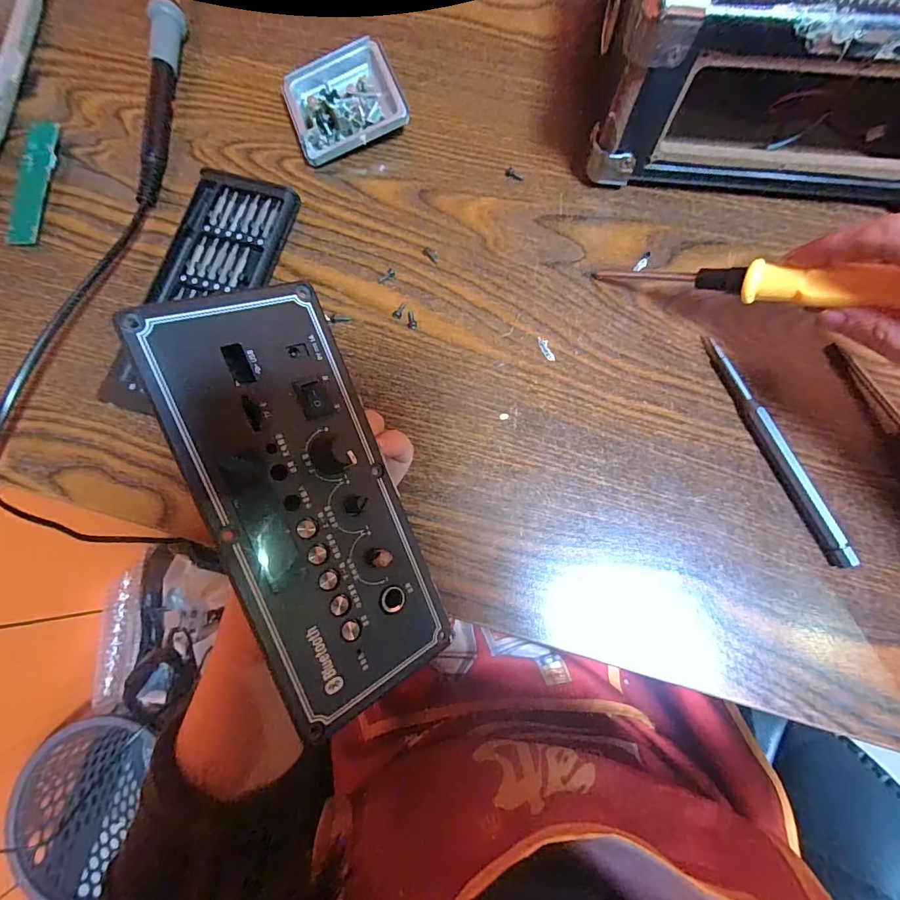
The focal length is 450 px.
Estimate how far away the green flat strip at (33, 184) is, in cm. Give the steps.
Edges: (47, 121), (17, 247)
Real size across the view ~ 8.3 cm
Size in pixels = sqrt((47 - 17)**2 + (247 - 121)**2) = 130 px
Distance from the camera = focal length * real size / size in pixels = 450 * 8.3 / 130 = 28.7 cm
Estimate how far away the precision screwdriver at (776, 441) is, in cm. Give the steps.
Edges: (706, 337), (849, 568)
Real size across the view ~ 14.8 cm
Size in pixels = sqrt((849 - 706)**2 + (568 - 337)**2) = 272 px
Distance from the camera = focal length * real size / size in pixels = 450 * 14.8 / 272 = 24.5 cm
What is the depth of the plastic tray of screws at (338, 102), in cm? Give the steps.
Edges: (292, 125), (394, 77)
Real size across the view ~ 7.3 cm
Size in pixels = sqrt((394 - 292)**2 + (125 - 77)**2) = 113 px
Distance from the camera = focal length * real size / size in pixels = 450 * 7.3 / 113 = 29.1 cm
